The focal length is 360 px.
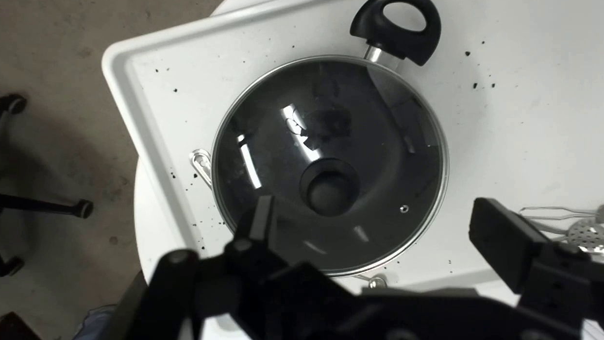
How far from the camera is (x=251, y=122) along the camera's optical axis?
0.394 m

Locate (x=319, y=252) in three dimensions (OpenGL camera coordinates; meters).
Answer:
(0.020, -0.097, -0.418)

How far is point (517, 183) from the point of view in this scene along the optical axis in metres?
0.501

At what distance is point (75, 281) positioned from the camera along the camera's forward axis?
1560mm

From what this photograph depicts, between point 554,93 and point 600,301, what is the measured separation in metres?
0.437

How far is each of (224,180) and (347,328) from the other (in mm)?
350

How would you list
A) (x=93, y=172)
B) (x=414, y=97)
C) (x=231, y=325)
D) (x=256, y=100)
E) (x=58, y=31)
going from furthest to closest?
(x=93, y=172) > (x=58, y=31) > (x=231, y=325) > (x=256, y=100) > (x=414, y=97)

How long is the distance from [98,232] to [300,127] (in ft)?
4.575

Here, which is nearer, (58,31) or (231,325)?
(231,325)

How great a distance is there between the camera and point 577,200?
507 millimetres

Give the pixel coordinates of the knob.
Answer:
(329, 193)

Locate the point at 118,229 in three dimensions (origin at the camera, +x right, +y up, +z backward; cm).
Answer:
(-74.9, -24.1, -146.1)

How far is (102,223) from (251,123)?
4.358ft

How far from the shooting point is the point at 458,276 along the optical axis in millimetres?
554

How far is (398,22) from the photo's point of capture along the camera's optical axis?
1.417 ft

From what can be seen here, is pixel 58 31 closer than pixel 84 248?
Yes

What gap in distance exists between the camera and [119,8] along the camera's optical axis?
3.861 ft

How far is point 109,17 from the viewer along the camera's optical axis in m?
1.187
